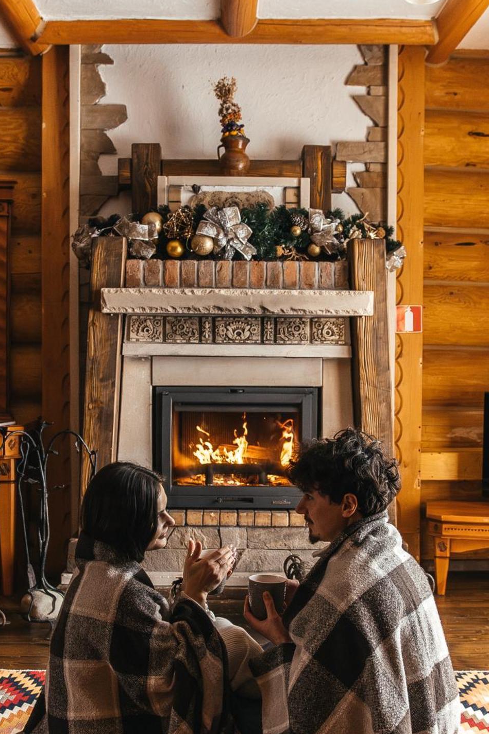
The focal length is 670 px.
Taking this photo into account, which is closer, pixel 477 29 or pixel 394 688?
pixel 394 688

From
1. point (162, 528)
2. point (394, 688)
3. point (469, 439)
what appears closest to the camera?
point (394, 688)

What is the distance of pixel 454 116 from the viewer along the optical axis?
13.0 ft

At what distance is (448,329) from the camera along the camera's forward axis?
3.92m

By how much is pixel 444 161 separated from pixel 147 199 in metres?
1.71

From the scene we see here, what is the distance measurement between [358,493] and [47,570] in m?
2.71

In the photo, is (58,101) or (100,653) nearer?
(100,653)

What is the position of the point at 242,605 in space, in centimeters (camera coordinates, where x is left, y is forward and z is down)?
(1, 313, 114)

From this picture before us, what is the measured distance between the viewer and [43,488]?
118 inches

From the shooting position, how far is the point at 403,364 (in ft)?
12.3

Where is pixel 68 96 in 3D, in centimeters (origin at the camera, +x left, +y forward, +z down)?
(97, 380, -147)

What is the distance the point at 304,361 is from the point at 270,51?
1761mm

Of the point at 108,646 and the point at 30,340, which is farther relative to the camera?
the point at 30,340

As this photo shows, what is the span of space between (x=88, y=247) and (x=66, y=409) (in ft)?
2.95

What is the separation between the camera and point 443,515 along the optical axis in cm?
333

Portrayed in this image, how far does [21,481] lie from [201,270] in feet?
4.41

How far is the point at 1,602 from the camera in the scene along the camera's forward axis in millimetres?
3124

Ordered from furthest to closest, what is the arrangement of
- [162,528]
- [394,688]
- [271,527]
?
[271,527] → [162,528] → [394,688]

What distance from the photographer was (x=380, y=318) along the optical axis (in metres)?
3.40

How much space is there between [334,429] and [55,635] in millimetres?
2140

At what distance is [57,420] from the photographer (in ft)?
12.2

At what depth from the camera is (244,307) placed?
3.32m

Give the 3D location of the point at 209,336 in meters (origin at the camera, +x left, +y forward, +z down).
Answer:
(0.17, 3.38, -0.15)
